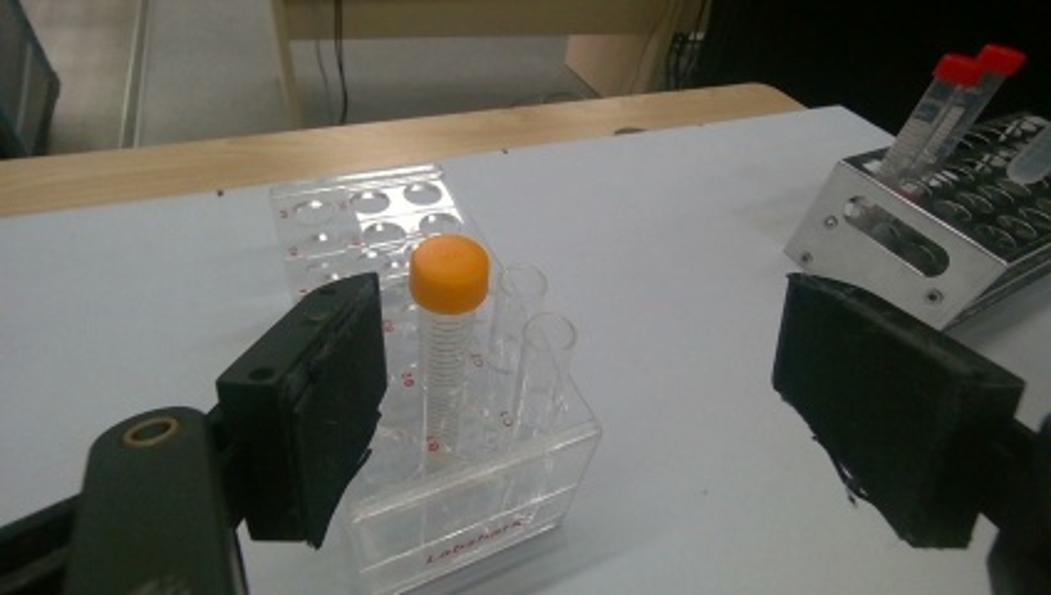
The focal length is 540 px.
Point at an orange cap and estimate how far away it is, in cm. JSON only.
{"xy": [449, 259], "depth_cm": 14.1}
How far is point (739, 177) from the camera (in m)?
0.437
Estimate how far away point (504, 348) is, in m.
0.188
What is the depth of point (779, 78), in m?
1.275
